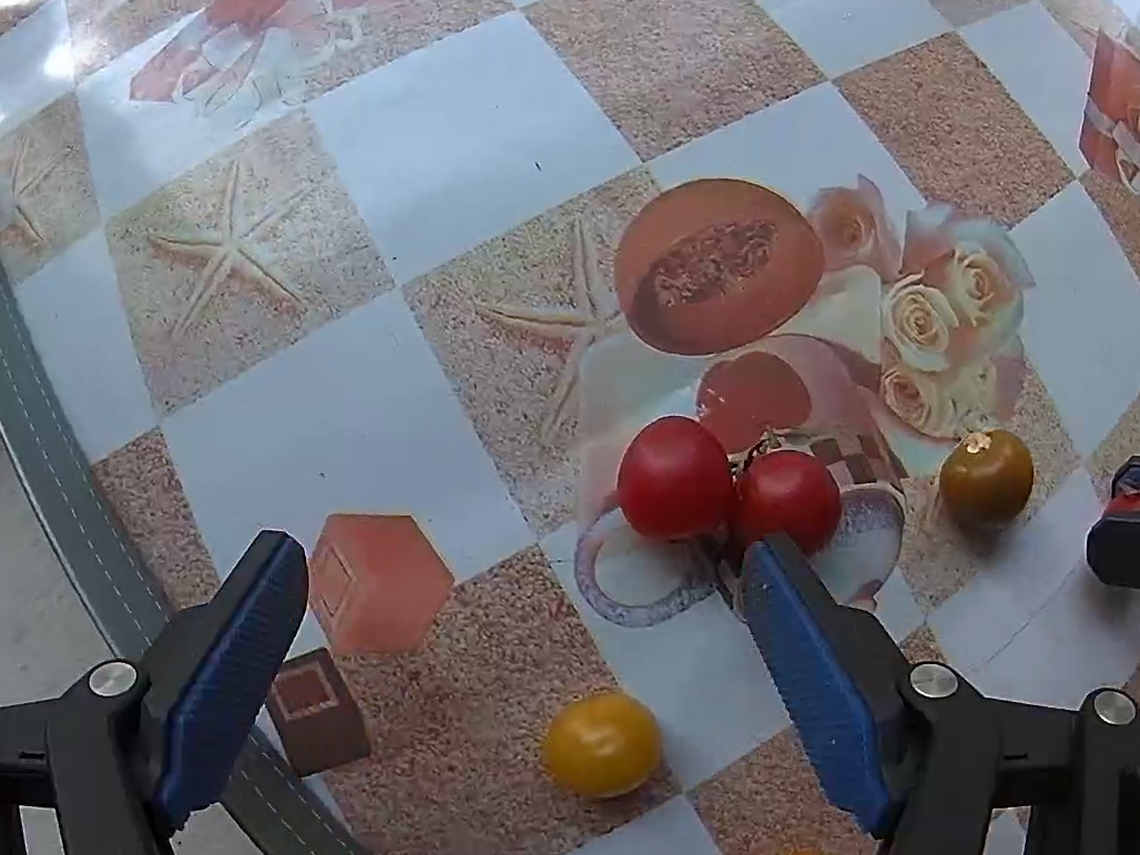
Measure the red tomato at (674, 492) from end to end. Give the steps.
Real span ≈ 2.3 cm
Edges: (660, 419), (684, 538)
Apparent span = sqrt((684 - 660)^2 + (538 - 419)^2) = 121 px
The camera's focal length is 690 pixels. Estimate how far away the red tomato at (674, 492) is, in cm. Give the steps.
Depth = focal length * real span / apparent span = 690 * 2.3 / 121 = 13.1 cm
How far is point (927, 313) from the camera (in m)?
0.148
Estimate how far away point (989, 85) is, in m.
0.170
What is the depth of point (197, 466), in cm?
14.2
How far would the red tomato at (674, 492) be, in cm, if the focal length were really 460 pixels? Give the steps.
Depth = focal length * real span / apparent span = 460 * 2.3 / 121 = 8.7 cm
